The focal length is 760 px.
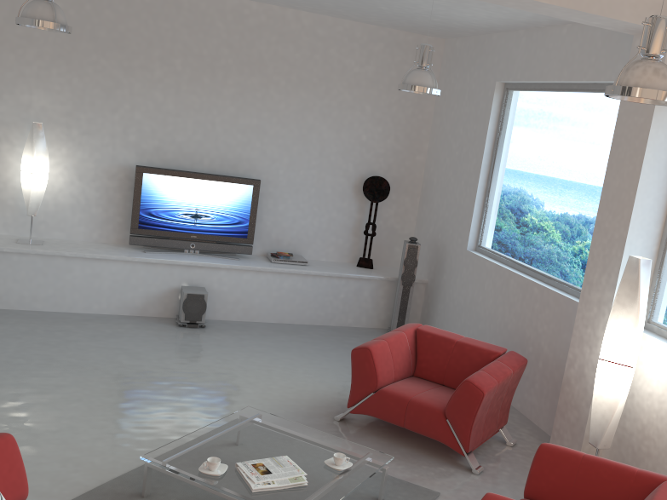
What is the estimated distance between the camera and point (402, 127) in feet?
30.3

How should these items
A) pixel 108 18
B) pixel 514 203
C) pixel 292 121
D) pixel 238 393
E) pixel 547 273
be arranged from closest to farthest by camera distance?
1. pixel 238 393
2. pixel 547 273
3. pixel 514 203
4. pixel 108 18
5. pixel 292 121

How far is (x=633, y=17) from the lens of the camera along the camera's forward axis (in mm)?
4996

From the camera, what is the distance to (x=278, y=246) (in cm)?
912

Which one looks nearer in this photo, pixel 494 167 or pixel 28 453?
pixel 28 453

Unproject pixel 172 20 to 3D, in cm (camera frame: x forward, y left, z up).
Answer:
(829, 172, 247)

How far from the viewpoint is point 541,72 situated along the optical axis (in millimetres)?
7018

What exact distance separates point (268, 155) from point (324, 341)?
2297 millimetres

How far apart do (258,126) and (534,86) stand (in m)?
3.18

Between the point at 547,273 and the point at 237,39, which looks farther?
the point at 237,39

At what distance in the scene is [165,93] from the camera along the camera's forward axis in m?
8.42

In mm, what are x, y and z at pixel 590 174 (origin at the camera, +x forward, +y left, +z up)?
(6358, -2196, 648)

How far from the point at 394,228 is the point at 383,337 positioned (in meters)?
3.49

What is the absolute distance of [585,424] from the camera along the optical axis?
561 centimetres

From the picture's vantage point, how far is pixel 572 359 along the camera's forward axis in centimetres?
584

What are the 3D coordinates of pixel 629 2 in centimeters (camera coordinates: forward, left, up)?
(496, -197, 165)

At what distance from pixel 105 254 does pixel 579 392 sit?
4.96 m

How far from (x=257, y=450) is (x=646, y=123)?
3.48 meters

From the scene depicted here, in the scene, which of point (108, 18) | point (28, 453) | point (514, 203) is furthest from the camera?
point (108, 18)

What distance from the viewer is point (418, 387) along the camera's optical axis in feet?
19.6

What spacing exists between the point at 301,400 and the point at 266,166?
337 cm

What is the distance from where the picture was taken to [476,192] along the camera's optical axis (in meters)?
8.05

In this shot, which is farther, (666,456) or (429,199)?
(429,199)
